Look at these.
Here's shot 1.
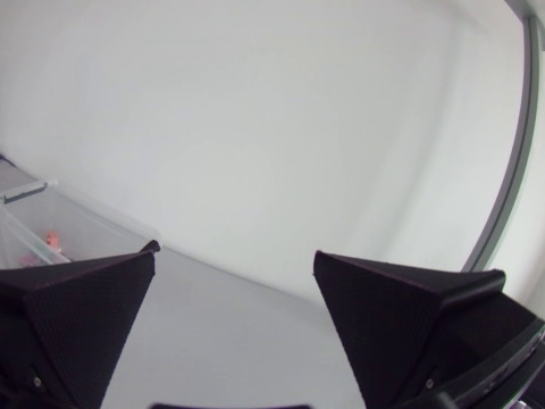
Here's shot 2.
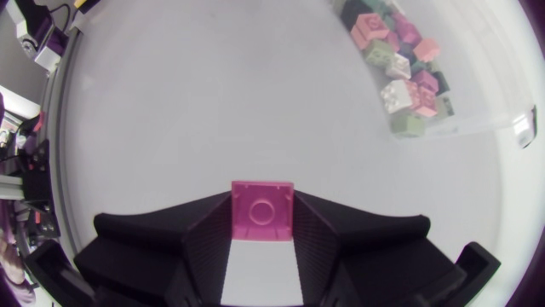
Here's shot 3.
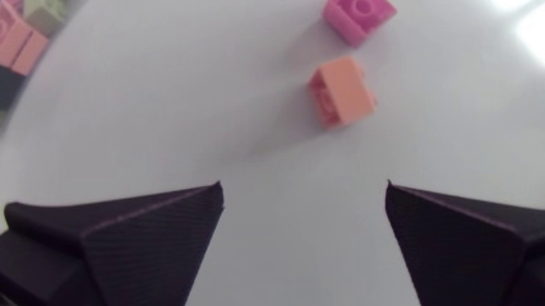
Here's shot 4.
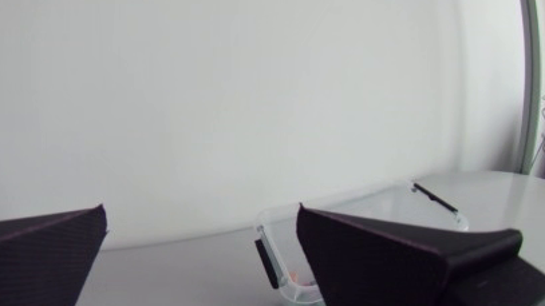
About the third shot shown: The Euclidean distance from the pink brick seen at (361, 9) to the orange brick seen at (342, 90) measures 6.1 cm.
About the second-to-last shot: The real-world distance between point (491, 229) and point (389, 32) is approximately 15.6 cm.
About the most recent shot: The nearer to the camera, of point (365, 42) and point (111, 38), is point (111, 38).
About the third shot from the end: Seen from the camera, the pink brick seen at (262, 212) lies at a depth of 9.6 cm.
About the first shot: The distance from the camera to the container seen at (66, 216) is 40.3 cm.
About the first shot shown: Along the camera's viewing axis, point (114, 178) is 63.8 cm out.
